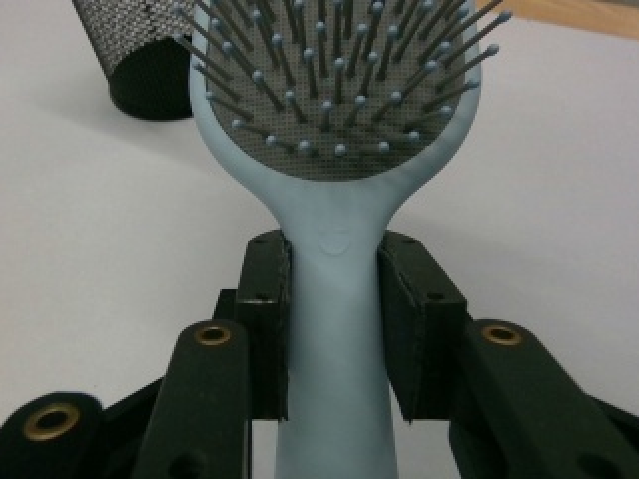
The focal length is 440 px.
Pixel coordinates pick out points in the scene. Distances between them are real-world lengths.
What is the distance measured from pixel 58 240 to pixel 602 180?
0.270 m

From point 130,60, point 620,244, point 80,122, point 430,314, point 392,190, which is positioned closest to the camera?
point 430,314

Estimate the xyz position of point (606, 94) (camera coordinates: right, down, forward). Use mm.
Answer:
(171, -87, 269)

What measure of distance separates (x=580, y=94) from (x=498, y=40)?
0.071m

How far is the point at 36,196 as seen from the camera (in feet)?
0.711

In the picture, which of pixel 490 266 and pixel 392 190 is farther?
pixel 490 266

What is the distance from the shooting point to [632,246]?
20.2 centimetres

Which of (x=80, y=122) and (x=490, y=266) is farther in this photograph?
(x=80, y=122)

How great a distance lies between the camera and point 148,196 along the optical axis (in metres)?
0.217

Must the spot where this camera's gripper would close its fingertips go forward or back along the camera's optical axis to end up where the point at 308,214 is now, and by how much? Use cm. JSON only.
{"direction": "back", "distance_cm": 2.3}

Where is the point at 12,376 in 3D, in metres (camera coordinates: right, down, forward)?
(-0.120, 0.054, 0.161)

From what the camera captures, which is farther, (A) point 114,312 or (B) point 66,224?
(B) point 66,224

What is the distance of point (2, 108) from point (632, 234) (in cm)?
35.4

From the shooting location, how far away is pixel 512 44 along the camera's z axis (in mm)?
303

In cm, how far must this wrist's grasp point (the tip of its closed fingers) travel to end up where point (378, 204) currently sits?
2.6

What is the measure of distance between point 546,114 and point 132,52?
23.3 cm

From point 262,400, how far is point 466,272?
14.1cm

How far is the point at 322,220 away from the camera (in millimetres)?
90

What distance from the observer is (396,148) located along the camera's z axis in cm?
9.3

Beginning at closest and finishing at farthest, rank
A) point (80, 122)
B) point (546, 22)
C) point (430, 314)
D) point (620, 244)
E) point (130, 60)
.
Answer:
point (430, 314)
point (620, 244)
point (130, 60)
point (80, 122)
point (546, 22)

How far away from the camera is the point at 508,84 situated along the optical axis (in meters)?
0.276

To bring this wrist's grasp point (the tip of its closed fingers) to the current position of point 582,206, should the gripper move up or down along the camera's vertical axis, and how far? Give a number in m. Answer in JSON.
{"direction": "up", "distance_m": 0.022}

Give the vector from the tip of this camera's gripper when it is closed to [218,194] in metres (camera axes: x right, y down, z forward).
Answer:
(-0.053, -0.029, 0.107)

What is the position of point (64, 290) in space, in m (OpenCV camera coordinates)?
(-0.112, 0.023, 0.184)

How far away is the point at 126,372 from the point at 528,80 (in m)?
0.279

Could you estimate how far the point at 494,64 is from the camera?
11.38 inches

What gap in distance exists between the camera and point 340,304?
8.8 cm
